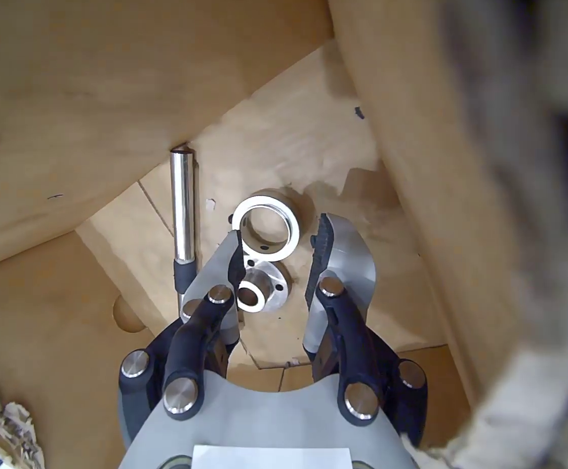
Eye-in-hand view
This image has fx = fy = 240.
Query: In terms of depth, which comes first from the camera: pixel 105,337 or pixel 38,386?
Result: pixel 38,386
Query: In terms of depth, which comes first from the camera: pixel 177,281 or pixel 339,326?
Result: pixel 339,326
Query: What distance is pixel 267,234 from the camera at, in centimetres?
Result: 19.1 cm
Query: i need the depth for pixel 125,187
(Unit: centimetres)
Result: 19.9 cm
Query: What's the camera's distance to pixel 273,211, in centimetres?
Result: 18.2 cm
